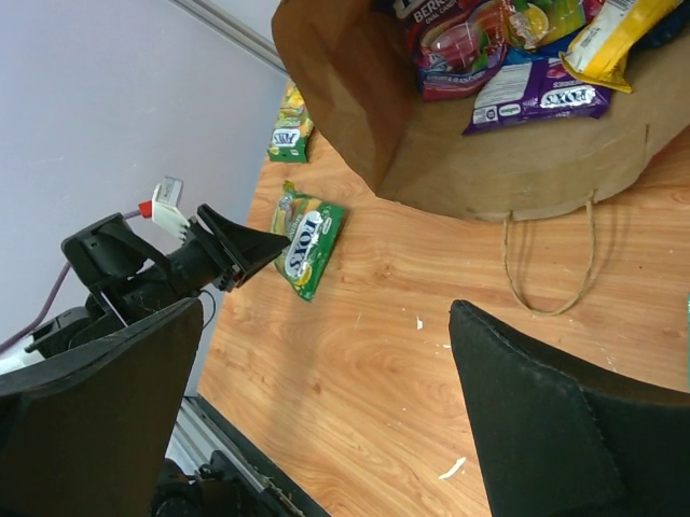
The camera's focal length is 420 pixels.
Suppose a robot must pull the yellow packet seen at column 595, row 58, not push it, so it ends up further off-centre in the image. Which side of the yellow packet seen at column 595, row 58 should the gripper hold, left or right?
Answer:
Right
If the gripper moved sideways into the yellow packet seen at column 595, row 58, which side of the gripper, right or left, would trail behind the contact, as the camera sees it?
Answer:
Left
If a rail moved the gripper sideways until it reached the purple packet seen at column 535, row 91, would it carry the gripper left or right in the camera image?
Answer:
Right
